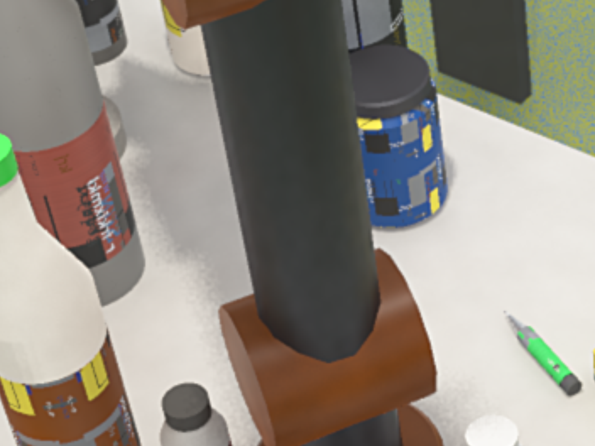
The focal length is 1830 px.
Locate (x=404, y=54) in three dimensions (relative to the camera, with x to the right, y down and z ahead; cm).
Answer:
(7.9, -12.4, 134.3)

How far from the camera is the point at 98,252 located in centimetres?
133.3

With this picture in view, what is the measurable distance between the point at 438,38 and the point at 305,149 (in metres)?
2.02

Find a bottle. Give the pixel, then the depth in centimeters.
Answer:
[46,103], 123.9 centimeters

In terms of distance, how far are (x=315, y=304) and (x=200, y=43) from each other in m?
0.55

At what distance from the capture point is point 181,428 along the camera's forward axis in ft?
3.74

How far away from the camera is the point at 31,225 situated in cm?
105.9

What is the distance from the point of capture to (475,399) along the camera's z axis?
1.24 meters

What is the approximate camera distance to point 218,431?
1.15m

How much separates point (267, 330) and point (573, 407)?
10.47 inches

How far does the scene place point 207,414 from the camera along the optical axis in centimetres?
114.4

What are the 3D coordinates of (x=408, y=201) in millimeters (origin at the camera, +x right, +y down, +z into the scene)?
(82, -16, 1361)

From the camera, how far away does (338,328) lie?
104.5 cm

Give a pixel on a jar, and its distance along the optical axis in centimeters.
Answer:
(399, 135), 132.0 centimeters

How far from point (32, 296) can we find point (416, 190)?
15.07 inches

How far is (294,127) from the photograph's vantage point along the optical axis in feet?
3.07
